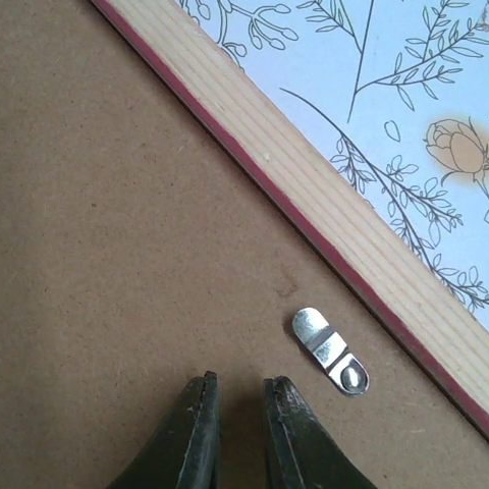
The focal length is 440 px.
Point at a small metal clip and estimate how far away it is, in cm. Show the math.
Location: (316, 333)
Opposite edges: (299, 311), (363, 392)
Apparent size = sqrt((363 - 299)**2 + (392 - 311)**2) = 103 px
True size ~ 2.4 cm
Depth = focal length * true size / apparent size = 440 * 2.4 / 103 = 10.3 cm
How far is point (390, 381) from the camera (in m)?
0.10
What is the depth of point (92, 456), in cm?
9.6
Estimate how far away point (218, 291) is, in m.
0.10
